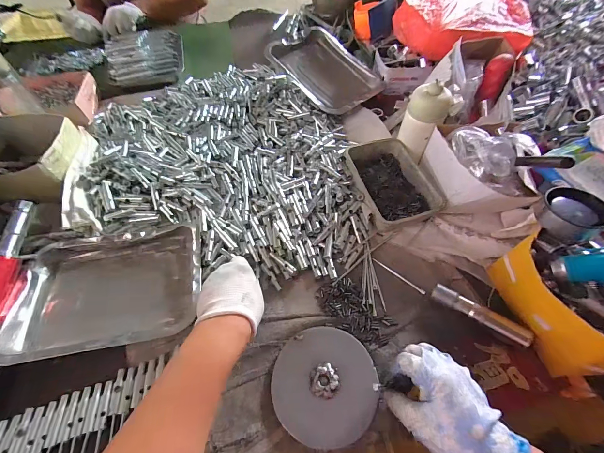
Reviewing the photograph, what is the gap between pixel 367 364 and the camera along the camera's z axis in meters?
0.352

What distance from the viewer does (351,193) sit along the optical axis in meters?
0.503

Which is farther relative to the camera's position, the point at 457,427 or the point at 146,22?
the point at 146,22

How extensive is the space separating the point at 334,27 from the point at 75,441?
1.022 meters

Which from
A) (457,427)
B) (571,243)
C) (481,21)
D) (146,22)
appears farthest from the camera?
(146,22)

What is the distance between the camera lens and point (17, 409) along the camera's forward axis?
0.325 metres

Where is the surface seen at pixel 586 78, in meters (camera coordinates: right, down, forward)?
(0.539, -0.280, 0.537)

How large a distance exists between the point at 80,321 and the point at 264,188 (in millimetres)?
339

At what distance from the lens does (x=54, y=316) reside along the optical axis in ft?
1.304

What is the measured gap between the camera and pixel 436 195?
1.559 ft

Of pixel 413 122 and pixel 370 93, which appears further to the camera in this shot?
pixel 370 93

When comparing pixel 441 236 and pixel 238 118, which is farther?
pixel 238 118

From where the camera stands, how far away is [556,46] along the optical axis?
0.709 m

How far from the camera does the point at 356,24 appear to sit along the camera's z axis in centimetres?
75.6

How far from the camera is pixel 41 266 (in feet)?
1.392

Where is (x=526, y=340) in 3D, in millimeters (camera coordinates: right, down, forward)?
(273, 139, 345)

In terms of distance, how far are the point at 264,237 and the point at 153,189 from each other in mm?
224

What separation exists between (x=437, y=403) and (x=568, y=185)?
1.301 ft

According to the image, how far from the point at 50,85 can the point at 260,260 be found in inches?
29.12

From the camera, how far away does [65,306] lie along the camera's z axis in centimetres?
41.2

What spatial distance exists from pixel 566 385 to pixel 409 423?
226 millimetres

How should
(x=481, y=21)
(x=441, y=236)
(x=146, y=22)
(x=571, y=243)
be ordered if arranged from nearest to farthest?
(x=571, y=243) → (x=441, y=236) → (x=481, y=21) → (x=146, y=22)

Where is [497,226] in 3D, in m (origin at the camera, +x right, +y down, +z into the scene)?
(0.333, 0.000, 0.483)
